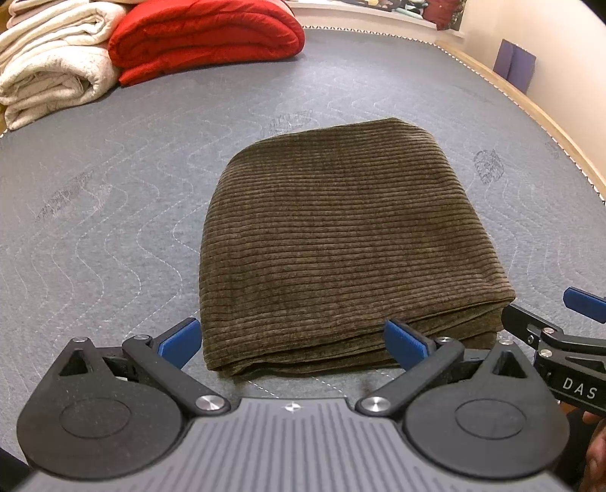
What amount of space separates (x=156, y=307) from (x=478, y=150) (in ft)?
1.788

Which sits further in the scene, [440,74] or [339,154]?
[440,74]

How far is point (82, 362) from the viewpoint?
0.243 feet

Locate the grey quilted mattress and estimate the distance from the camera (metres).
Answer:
(113,226), 0.273 metres

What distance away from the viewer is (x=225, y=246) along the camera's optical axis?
21.5 cm

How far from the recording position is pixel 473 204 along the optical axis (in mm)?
319

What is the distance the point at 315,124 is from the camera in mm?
406

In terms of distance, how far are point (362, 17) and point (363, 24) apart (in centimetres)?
3.9

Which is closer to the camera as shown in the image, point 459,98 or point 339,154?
point 339,154

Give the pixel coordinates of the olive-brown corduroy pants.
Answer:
(341, 246)

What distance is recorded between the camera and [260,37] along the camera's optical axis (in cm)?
56.5

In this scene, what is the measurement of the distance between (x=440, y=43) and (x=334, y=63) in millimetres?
903

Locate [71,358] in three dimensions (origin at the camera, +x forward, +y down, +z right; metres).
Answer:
(0.070, 0.036, -0.078)

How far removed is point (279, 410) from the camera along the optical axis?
60 mm

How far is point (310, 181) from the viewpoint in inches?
10.05

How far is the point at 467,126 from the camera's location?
0.469m

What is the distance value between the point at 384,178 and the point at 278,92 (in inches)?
13.98

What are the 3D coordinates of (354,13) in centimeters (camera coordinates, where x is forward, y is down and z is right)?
(91.5, -108.5, 26.5)

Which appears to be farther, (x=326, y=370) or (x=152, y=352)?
(x=326, y=370)
